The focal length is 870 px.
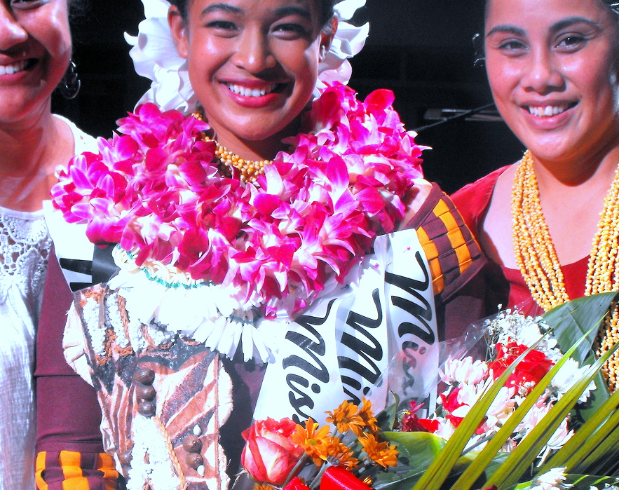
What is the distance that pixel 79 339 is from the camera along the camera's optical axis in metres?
1.12

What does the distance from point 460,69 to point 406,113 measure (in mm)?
109

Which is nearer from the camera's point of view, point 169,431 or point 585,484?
point 585,484

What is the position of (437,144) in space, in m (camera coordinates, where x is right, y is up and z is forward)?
(0.20, 0.16, 1.40)

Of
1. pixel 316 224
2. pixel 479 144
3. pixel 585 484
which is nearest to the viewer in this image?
pixel 585 484

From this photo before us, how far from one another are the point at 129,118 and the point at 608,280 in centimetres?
65

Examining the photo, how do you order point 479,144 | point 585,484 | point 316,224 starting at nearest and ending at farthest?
point 585,484 < point 316,224 < point 479,144

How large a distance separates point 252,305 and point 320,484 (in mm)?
250

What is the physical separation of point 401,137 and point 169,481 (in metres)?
0.56

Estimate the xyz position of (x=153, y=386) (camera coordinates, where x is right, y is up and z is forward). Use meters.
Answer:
(-0.20, -0.18, 1.10)

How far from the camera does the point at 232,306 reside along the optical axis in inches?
43.0

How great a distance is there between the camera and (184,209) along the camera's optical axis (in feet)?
3.55

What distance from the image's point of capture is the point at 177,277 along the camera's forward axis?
1.10 meters

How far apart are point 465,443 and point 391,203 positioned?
35 centimetres

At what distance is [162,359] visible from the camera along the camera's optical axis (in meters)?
1.10

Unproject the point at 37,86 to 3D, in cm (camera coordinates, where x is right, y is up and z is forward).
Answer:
(-39, 23, 124)

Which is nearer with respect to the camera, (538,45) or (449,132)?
(538,45)

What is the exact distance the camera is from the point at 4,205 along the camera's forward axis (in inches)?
49.5

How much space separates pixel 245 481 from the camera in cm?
111

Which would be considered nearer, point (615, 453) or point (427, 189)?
point (615, 453)

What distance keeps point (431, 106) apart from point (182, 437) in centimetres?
67

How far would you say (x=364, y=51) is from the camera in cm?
139

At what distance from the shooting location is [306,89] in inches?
44.5
